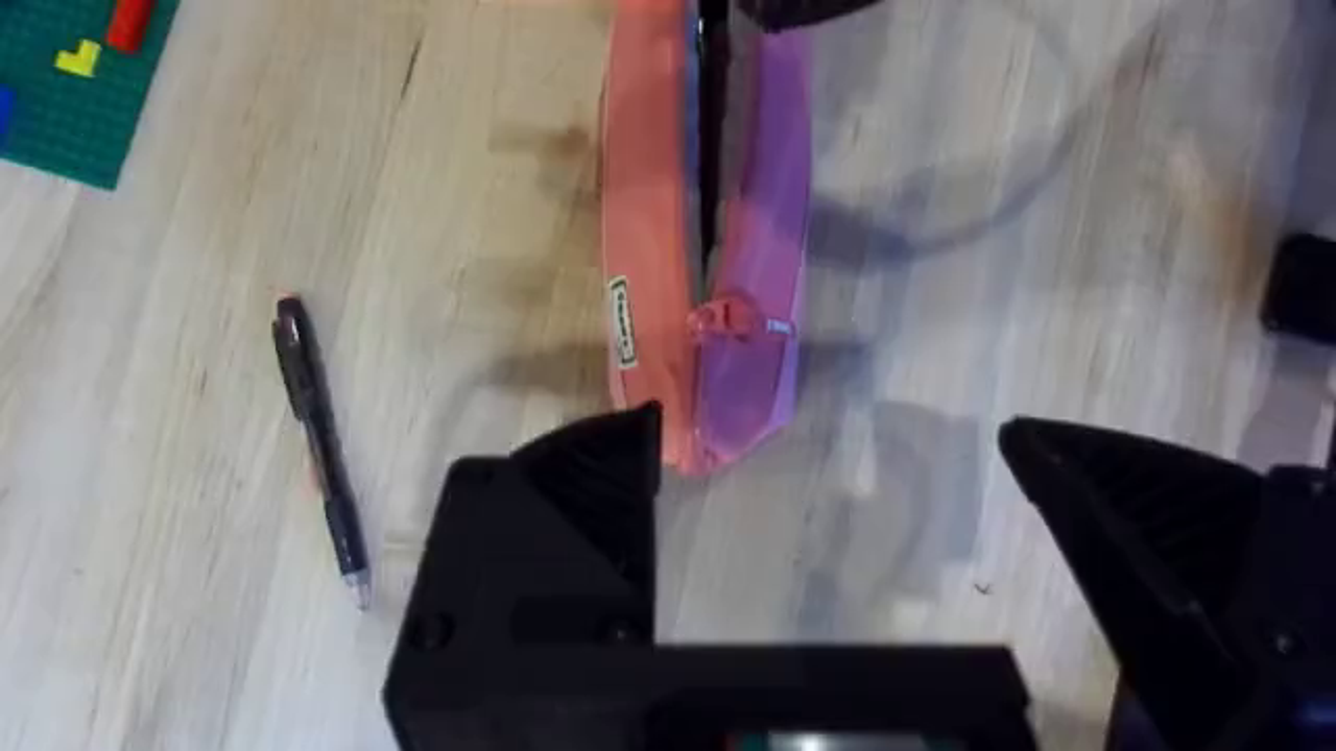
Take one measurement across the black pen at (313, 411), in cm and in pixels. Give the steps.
Physical span ≈ 14.5 cm
Opposite edges: (282, 296), (367, 606)
Span in pixels = √((367 - 282)² + (606 - 296)²) = 321 px
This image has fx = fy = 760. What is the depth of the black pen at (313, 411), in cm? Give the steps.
Distance from the camera = focal length · physical span / span in pixels = 760 · 14.5 / 321 = 34.3 cm
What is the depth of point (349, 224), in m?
0.355
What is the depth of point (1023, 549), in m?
0.339
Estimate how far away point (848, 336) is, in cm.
34.8
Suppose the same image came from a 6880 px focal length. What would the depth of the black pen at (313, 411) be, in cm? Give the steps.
Distance from the camera = focal length · physical span / span in pixels = 6880 · 14.5 / 321 = 310.8 cm
